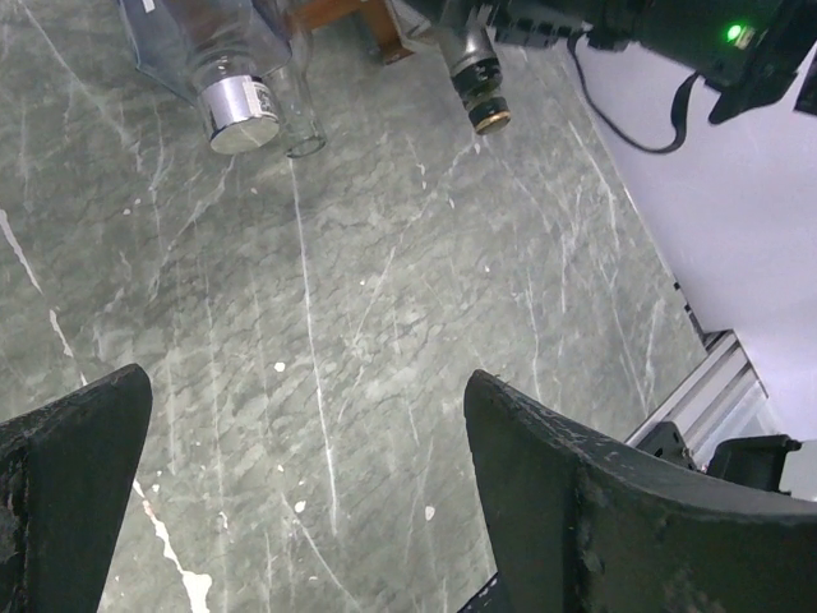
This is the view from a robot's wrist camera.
Is the width of the silver cap at (236, 101) smaller than 2 cm? Return a boolean.
False
Horizontal centring check: should the silver cap at (236, 101) move left or right, with the camera held still?
right
